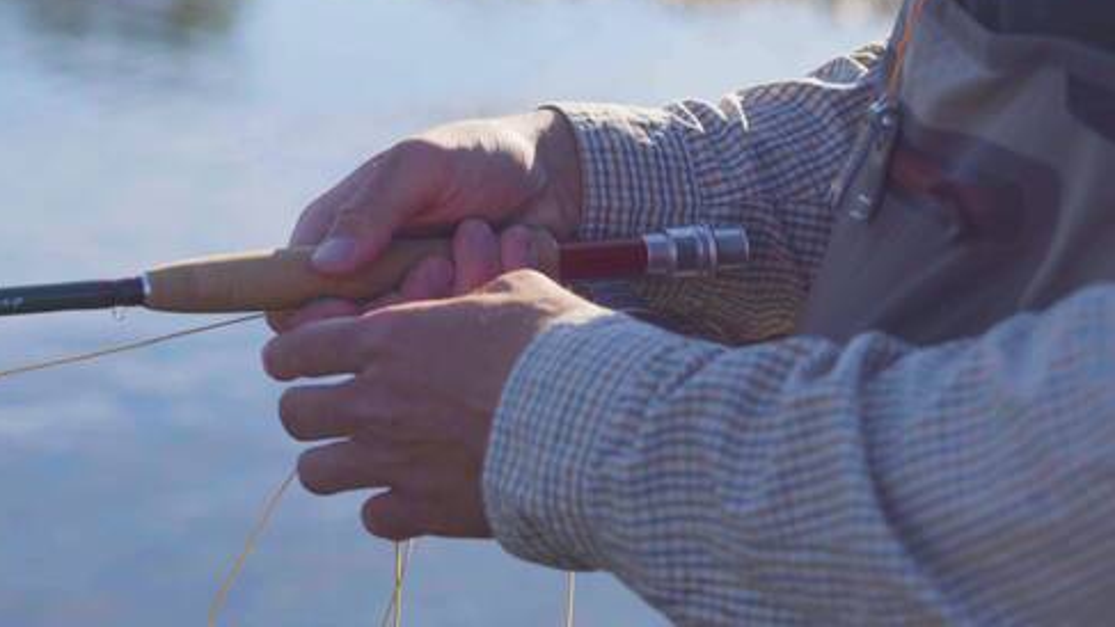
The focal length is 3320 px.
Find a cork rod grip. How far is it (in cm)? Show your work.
Pixel: (291, 280)
Endpoints: (145, 298), (557, 252)
Size in pixels = sqrt((557 - 145)^2 + (298 - 252)^2) = 415 px
True size: about 18.0 cm
Depth = focal length * true size / size in pixels = 3320 * 18.0 / 415 = 144.0 cm
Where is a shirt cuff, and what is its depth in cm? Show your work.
Pixel: (566, 435)
Endpoints: (520, 557), (612, 314)
Size in pixels = sqrt((612 - 520)^2 + (557 - 314)^2) = 260 px
True size: about 9.8 cm
Depth = focal length * true size / size in pixels = 3320 * 9.8 / 260 = 125.1 cm
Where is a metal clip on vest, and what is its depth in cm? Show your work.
Pixel: (875, 161)
Endpoints: (862, 220), (887, 99)
Size in pixels = sqrt((887 - 862)^2 + (220 - 99)^2) = 124 px
True size: about 5.3 cm
Depth = focal length * true size / size in pixels = 3320 * 5.3 / 124 = 141.9 cm
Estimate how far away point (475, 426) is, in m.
1.285
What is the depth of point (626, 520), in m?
1.225
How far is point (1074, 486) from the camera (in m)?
1.152
